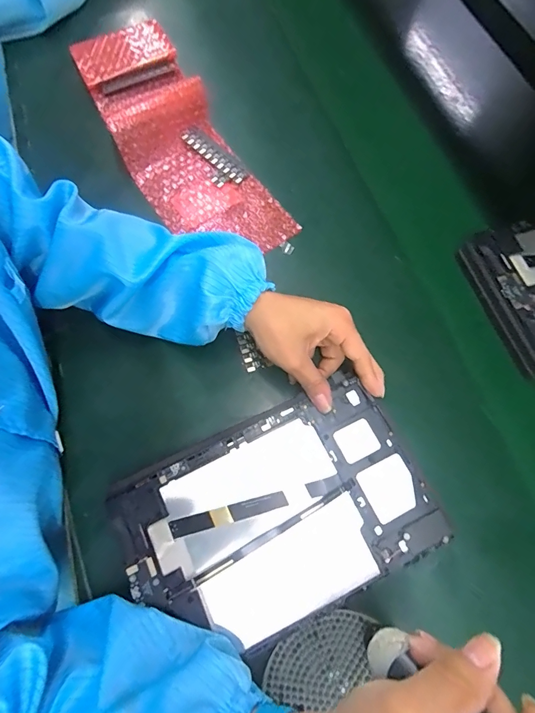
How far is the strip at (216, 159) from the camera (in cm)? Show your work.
Endpoints: (193, 128), (236, 185)
Actual size ≈ 8.5 cm
Size in pixels = √((236 - 193)² + (185 - 128)²) = 71 px
Focal length ≈ 390 px
Depth = focal length · actual size / size in pixels = 390 · 8.5 / 71 = 46.7 cm
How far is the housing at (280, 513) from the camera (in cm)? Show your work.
Endpoints: (131, 598), (397, 443)
Actual size ≈ 24.6 cm
Size in pixels = √((397 - 131)² + (598 - 443)²) = 308 px
Depth = focal length · actual size / size in pixels = 390 · 24.6 / 308 = 31.1 cm
